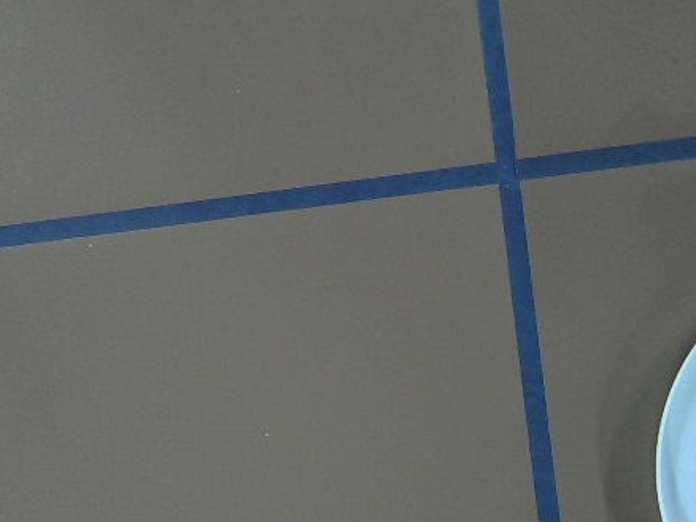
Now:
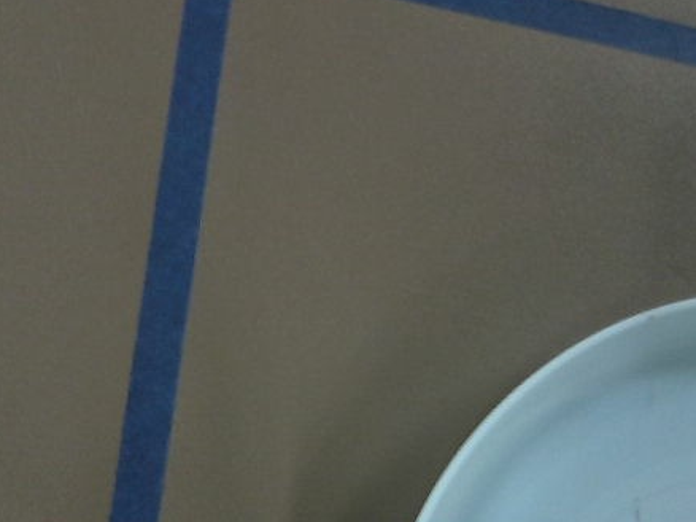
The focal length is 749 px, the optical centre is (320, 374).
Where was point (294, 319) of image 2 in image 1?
[592, 343]
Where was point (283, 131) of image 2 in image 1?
[564, 252]
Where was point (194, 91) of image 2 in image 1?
[516, 246]
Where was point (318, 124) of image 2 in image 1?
[581, 243]
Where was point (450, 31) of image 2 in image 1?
[638, 172]
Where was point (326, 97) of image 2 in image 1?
[581, 229]
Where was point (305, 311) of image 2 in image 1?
[597, 338]
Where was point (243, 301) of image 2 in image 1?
[565, 341]
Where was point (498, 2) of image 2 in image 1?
[660, 148]
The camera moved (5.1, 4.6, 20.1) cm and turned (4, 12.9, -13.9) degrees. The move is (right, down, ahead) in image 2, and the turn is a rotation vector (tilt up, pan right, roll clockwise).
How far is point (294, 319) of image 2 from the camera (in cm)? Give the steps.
Match in image 1: (592, 343)
Lens distortion: small
Without the rotation = (592, 343) rotated by (-4, -12.9, 13.9) degrees = (408, 438)
Shift in y = 438 − 319 = 119 px
Pixels from centre = 438 − 374 = 64 px
Depth = (focal length × move down − pixels from centre × move ahead) / shift = (749 × 4.6 − 64 × 20.1) / 119 = (3445.4 − 1286.4) / 119 = 2159 / 119 = 18.1 cm
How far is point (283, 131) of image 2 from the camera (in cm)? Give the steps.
Match in image 1: (564, 252)
Lens distortion: small
Without the rotation = (564, 252) rotated by (-4, -12.9, 13.9) degrees = (402, 348)
Shift in y = 348 − 131 = 217 px
Pixels from centre = 348 − 374 = -26 px
Depth = (focal length × move down − pixels from centre × move ahead) / shift = (749 × 4.6 − (-26) × 20.1) / 217 = (3445.4 − (-522.6)) / 217 = 3968 / 217 = 18.3 cm
